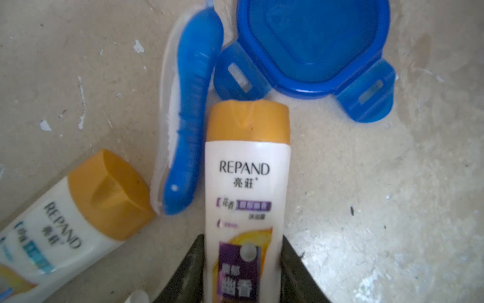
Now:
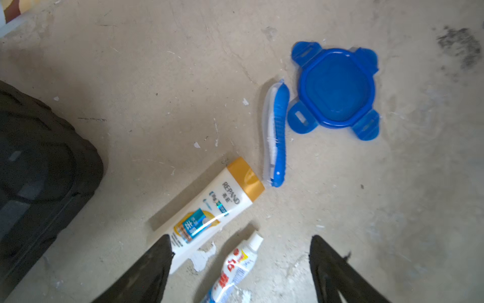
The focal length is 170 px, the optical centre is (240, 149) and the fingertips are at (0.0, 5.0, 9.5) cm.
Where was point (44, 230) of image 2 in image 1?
out of view
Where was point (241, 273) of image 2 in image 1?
out of view
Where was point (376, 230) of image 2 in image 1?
[375, 294]
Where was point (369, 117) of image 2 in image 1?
[374, 76]
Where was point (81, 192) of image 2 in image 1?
out of view
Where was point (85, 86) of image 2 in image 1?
out of view
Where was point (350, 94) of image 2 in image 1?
[339, 32]
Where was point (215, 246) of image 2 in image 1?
out of view
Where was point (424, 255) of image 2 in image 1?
out of view
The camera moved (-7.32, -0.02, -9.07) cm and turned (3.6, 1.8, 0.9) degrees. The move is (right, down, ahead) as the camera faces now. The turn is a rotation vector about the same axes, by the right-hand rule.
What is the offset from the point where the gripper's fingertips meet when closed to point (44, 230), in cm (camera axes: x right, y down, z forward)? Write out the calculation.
In image 1: out of view, so can't triangulate
Depth by eye: about 14.3 cm
Right of the camera: about -16.5 cm
Down from the camera: about 6.4 cm
From the fingertips = (right, down, depth) - fingertips = (-16.5, 6.4, 14.3) - (0.0, 5.0, 9.5) = (-16.5, 1.4, 4.8) cm
Between the fingers? no
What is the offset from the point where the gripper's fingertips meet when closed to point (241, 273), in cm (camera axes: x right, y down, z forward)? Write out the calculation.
In image 1: out of view, so can't triangulate
Depth by eye: about 16.7 cm
Right of the camera: about 0.1 cm
Down from the camera: about 11.4 cm
From the fingertips = (right, down, depth) - fingertips = (0.1, 11.4, 16.7) - (0.0, 5.0, 9.5) = (0.1, 6.4, 7.2) cm
Between the fingers? no
